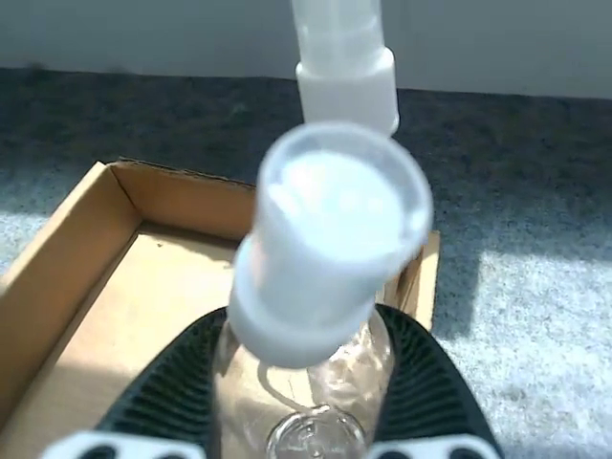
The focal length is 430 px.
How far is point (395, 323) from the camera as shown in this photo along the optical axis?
0.109 m

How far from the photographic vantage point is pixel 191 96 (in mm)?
288

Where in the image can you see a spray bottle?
(329, 229)

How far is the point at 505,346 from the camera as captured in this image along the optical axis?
183 mm

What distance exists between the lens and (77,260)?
187 mm

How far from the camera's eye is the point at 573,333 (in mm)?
186

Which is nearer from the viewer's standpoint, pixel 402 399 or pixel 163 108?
pixel 402 399

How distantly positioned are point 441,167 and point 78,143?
217 mm

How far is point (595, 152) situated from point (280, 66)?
0.200 metres

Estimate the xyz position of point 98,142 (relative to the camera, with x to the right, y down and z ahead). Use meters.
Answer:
(-0.133, -0.053, 0.263)

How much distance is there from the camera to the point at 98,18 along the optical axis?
0.908ft

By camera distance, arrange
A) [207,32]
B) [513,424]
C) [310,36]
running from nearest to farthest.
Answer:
1. [310,36]
2. [513,424]
3. [207,32]

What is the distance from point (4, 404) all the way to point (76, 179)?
127 millimetres

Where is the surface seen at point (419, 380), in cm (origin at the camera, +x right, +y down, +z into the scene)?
(2.2, 3.2, 9.3)

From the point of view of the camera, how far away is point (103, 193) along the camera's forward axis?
194mm

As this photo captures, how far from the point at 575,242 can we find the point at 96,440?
21.9 cm

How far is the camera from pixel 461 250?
212 millimetres

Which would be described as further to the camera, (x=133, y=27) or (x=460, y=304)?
(x=133, y=27)
